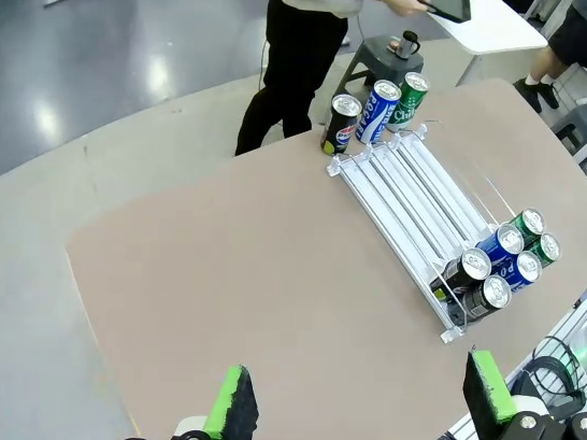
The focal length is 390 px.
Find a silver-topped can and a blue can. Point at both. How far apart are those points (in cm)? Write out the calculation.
Silver-topped can: pixel (528, 222), depth ~ 59.1 cm
Blue can: pixel (504, 243), depth ~ 56.1 cm
Difference in the image plane ~ 7.0 cm
Depth difference = 59.1 - 56.1 = 3.0 cm
Straight-line distance = sqrt(difference in the image plane**2 + depth difference**2) = sqrt(7.0**2 + 3.0**2) = 7.6 cm
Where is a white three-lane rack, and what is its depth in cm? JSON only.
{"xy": [428, 220], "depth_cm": 71.2}
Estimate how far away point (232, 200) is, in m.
0.642
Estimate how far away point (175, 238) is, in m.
0.594
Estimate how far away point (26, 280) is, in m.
1.271
